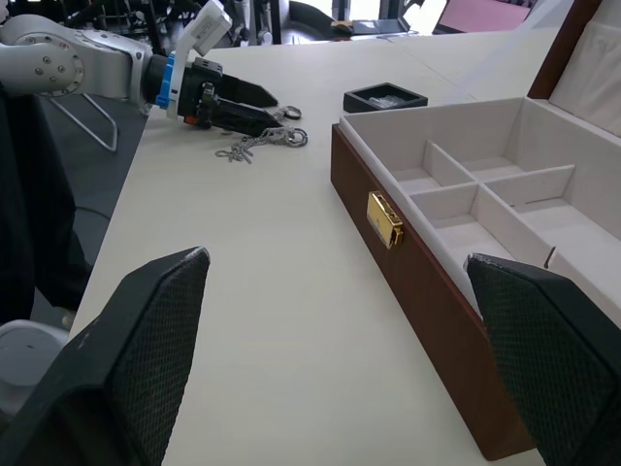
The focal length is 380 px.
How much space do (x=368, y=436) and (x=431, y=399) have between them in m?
0.035

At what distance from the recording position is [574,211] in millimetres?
276

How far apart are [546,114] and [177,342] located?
0.325 m

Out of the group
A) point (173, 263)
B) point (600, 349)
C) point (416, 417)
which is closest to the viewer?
point (600, 349)

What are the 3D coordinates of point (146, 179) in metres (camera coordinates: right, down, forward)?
(-0.143, -0.047, 0.326)

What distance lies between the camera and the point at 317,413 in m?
0.168

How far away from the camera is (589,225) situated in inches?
10.37

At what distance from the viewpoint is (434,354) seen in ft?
0.605

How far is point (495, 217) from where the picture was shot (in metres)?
0.253

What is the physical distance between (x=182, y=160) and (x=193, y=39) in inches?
4.91

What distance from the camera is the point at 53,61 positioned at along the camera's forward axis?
0.337m

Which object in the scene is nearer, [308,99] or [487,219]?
[487,219]

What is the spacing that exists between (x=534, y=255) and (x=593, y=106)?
0.148 metres

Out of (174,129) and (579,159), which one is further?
(174,129)

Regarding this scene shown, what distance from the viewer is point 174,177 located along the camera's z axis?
0.330 metres

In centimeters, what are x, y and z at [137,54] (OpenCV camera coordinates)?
(-16.6, -17.0, 35.7)

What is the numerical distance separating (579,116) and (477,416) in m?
0.258

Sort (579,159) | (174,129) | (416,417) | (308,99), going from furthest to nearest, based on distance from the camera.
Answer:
(308,99) > (174,129) > (579,159) > (416,417)

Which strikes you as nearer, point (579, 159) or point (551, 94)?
point (579, 159)

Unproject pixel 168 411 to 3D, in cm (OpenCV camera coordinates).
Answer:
(-2.7, 3.4, 7.2)

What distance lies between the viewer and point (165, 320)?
7.1 centimetres

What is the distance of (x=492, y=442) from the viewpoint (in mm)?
147

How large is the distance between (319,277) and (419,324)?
67 millimetres
